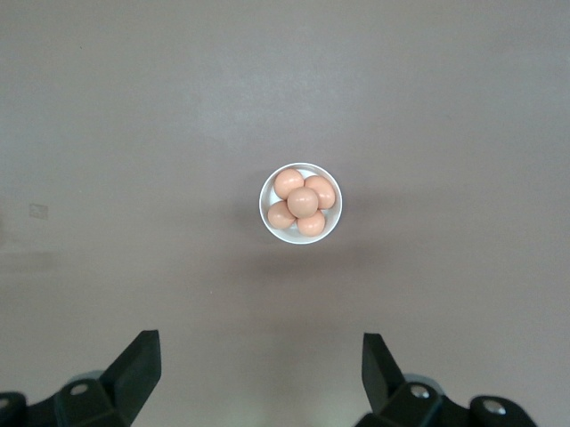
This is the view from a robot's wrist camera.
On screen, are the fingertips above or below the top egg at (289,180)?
below
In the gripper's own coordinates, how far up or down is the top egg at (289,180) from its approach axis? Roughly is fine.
up 71 mm
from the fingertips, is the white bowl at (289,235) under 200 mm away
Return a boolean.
false
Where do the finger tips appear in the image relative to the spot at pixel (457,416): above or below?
above
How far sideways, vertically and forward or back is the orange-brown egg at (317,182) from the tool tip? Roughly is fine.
right 58 mm, up 67 mm, forward 345 mm
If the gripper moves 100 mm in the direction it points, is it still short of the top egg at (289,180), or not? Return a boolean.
true
